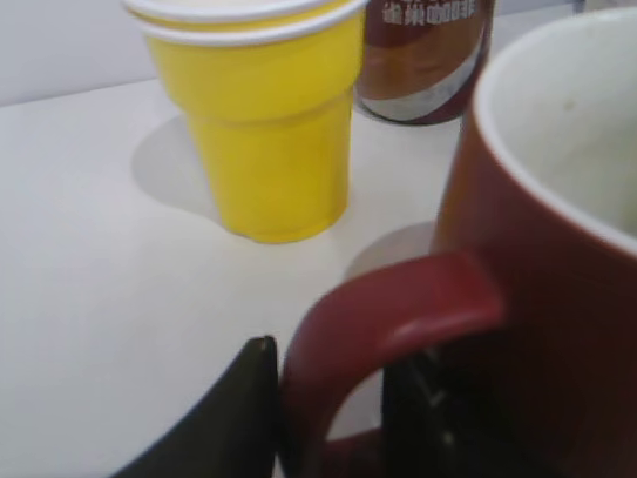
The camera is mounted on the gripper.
What's the depth of the yellow paper cup at 251,103 in this frame (millimeters)? Roughly is fine.
Its depth is about 151 millimeters.
Let me know whether the brown coffee bottle at 427,39 is farther from the camera than 400 millimeters.
no
depth of the point at 316,4
(Unit: millimeters) Roughly is fine.
The camera is 135 millimeters from the point at 316,4.
From this vantage point, how far off is the point at 78,398 (millimeters)? Roughly is fine.
It's 158 millimeters away.
Which is the more faraway one, the point at 383,101 or the point at 46,398?
The point at 383,101 lies farther out.
